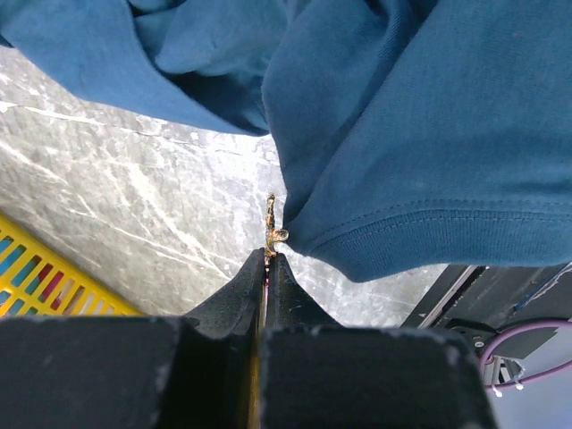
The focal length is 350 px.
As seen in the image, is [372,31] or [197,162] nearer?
[372,31]

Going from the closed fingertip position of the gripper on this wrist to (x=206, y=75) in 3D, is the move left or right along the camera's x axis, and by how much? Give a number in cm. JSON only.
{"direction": "left", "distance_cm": 4.3}

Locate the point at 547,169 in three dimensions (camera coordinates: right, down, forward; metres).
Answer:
(0.079, -0.014, 0.104)

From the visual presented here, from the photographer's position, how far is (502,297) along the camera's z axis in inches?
14.22

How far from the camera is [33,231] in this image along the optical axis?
1.246 feet

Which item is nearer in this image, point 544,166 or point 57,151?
point 544,166

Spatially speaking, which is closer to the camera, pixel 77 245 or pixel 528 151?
pixel 528 151

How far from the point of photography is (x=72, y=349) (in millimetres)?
32

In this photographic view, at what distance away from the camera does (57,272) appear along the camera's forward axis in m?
0.385

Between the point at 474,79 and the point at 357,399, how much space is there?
0.360 feet

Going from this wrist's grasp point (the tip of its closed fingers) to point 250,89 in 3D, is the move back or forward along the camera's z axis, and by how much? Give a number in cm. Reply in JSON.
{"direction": "forward", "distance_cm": 7.4}

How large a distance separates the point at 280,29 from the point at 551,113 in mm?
133

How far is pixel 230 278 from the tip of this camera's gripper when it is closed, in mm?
257

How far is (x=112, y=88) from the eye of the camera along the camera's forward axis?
0.221 meters

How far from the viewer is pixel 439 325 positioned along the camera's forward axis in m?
0.409

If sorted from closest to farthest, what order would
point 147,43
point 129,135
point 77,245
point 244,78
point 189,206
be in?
point 147,43
point 244,78
point 129,135
point 189,206
point 77,245

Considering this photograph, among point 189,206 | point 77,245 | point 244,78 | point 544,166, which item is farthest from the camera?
point 77,245

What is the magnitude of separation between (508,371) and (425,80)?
0.483 metres

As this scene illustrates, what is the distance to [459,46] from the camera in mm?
106

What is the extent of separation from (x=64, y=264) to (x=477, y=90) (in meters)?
0.434

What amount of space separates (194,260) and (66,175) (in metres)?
0.148

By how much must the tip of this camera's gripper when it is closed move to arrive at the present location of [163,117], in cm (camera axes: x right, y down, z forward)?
(-7.3, -8.2, 7.7)

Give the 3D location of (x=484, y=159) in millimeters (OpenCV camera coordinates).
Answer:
(62, -18, 108)

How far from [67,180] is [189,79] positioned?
0.626ft

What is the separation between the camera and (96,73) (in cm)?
22.2

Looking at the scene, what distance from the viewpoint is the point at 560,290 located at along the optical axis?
34.3cm

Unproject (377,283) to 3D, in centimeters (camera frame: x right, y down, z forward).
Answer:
(9.9, 7.2, 37.3)
